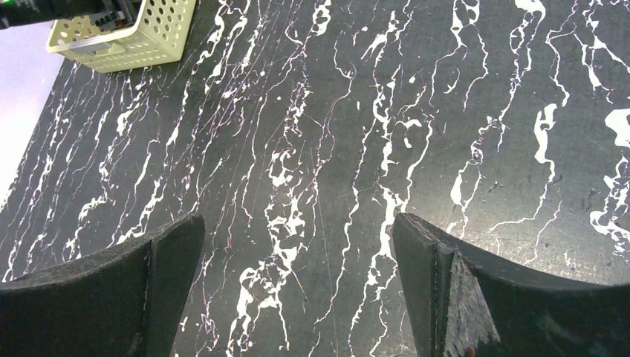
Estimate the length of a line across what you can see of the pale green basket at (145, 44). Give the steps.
Actual size ~ 23.1 cm
Edge pixels: (47, 49), (189, 26)
Size in the image = sqrt((189 - 47)**2 + (49 - 26)**2) = 144 px
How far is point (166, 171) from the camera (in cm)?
43.5
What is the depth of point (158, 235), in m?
0.108
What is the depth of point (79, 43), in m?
0.463
